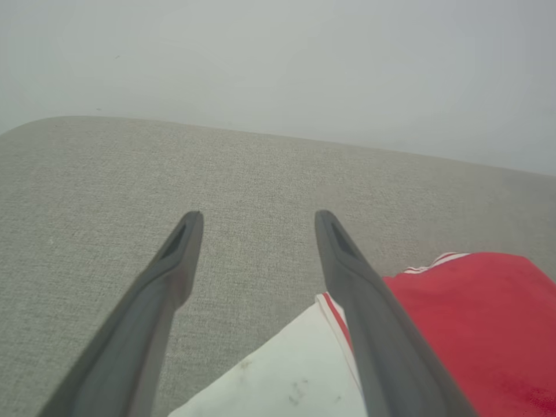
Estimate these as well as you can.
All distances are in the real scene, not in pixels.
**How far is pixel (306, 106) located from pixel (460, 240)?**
Around 15.1 inches.

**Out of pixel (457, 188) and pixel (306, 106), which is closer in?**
Pixel (457, 188).

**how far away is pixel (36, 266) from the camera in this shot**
Around 7.6 inches.

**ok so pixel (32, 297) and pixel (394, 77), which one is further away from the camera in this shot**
Pixel (394, 77).

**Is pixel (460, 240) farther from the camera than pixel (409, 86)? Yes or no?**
No.

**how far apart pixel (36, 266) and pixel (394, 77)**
Around 23.0 inches.

